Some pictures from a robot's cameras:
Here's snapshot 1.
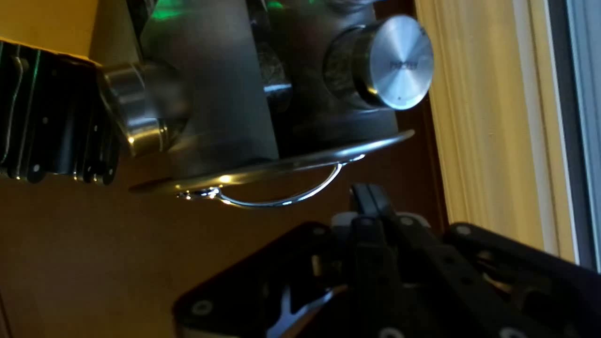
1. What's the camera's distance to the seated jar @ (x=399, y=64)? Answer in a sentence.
The camera sees the seated jar @ (x=399, y=64) at a depth of 16.6 centimeters.
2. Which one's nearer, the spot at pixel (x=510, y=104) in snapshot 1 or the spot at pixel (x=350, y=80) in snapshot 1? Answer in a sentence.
Depth-wise, of the spot at pixel (x=510, y=104) in snapshot 1 and the spot at pixel (x=350, y=80) in snapshot 1, the nearer is the spot at pixel (x=350, y=80) in snapshot 1.
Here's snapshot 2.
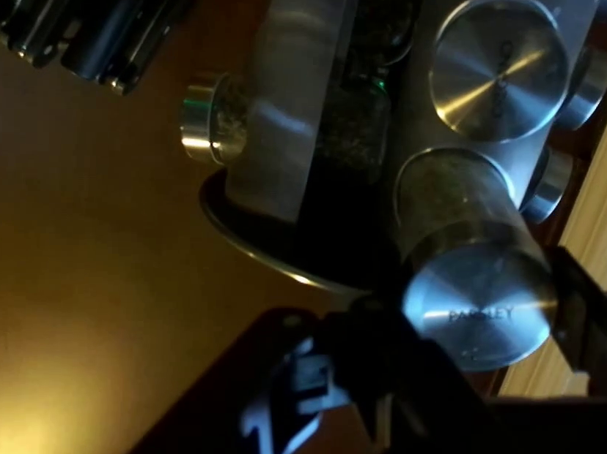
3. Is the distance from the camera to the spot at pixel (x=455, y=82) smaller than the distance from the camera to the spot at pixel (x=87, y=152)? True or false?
True.
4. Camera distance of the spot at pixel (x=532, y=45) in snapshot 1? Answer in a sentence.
The camera is separated from the spot at pixel (x=532, y=45) in snapshot 1 by 28.4 centimeters.
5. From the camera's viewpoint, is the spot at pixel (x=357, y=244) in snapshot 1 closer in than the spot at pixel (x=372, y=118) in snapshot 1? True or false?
True.
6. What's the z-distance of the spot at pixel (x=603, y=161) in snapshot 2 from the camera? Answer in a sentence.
The camera depth at the spot at pixel (x=603, y=161) in snapshot 2 is 39.7 centimeters.
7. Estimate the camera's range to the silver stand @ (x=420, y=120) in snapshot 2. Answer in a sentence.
From the look of it, the silver stand @ (x=420, y=120) in snapshot 2 is 19.5 centimeters from the camera.
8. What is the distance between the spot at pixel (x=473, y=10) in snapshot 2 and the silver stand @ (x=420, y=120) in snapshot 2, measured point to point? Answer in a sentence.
The estimated distance from the silver stand @ (x=420, y=120) in snapshot 2 to the spot at pixel (x=473, y=10) in snapshot 2 is 4.2 centimeters.
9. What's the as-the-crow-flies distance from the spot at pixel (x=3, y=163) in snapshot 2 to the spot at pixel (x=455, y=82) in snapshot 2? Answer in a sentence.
In the real scene, the spot at pixel (x=3, y=163) in snapshot 2 and the spot at pixel (x=455, y=82) in snapshot 2 are separated by 45.8 centimeters, point to point.
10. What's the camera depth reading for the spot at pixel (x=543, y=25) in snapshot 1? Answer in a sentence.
Looking through the camera, the spot at pixel (x=543, y=25) in snapshot 1 is about 27.5 centimeters away.
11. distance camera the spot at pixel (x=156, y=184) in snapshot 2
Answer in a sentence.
The spot at pixel (x=156, y=184) in snapshot 2 has a depth from the camera of 50.4 centimeters.
